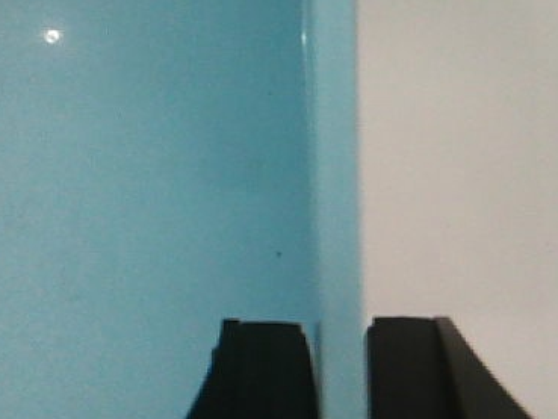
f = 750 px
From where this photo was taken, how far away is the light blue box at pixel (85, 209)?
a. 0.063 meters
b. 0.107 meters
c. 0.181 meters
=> c.
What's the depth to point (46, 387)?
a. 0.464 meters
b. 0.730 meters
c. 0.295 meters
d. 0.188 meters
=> d.
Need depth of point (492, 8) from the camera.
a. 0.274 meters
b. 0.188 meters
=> a.
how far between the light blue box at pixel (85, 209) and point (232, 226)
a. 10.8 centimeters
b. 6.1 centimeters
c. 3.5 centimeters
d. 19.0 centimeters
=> c.
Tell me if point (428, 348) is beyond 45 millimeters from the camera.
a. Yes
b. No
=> a.
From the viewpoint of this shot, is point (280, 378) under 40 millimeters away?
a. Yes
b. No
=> b.
